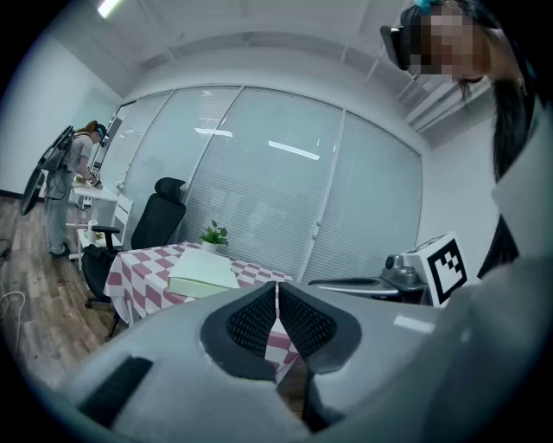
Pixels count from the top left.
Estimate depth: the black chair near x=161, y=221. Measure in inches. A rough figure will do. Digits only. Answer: 31
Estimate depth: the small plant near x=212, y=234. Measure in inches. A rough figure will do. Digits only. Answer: 30
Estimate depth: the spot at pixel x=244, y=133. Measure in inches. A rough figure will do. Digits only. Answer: 39
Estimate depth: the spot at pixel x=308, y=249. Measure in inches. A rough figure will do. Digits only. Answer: 37
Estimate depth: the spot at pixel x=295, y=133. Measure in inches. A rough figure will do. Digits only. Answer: 39
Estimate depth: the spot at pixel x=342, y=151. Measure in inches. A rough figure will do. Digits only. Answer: 39
